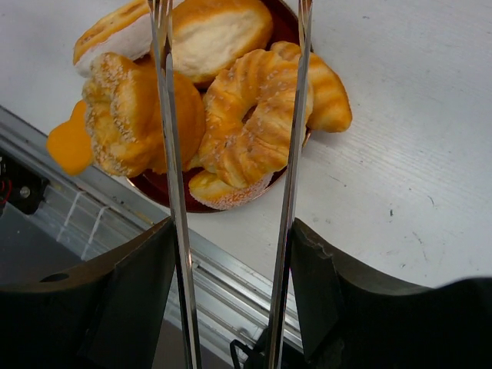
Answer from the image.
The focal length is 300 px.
Q1. If a horizontal line sweeps down the photo from its top edge, which would it touch first, the bun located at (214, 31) or the croissant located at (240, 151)?
A1. the bun

Q2. Which way, right or left, should the robot turn its wrist to bring the dark red plate located at (151, 184) to the middle of the picture?
A2. left

